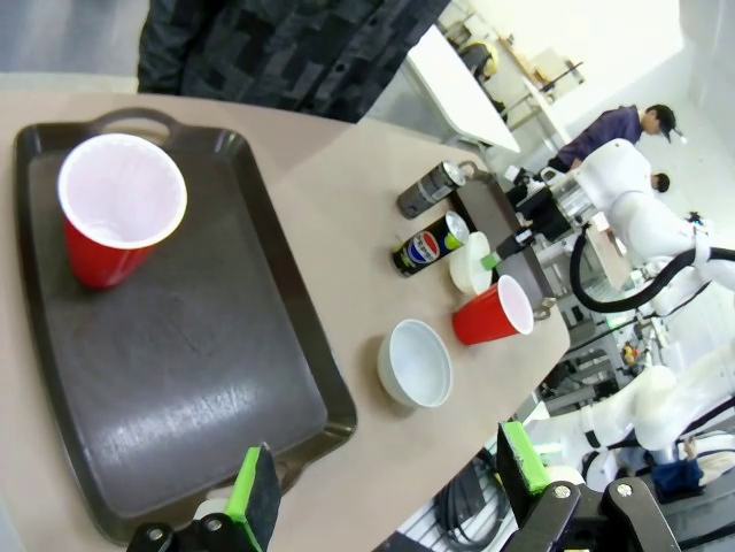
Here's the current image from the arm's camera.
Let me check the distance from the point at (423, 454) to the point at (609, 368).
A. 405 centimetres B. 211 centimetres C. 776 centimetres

B

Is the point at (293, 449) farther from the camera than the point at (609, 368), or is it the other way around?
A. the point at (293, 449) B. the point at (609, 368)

B

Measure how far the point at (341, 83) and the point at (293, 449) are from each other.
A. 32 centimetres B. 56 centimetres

B

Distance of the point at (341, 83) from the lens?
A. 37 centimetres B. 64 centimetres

B

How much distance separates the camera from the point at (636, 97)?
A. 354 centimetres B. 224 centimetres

A

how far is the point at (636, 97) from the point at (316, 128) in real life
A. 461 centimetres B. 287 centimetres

A

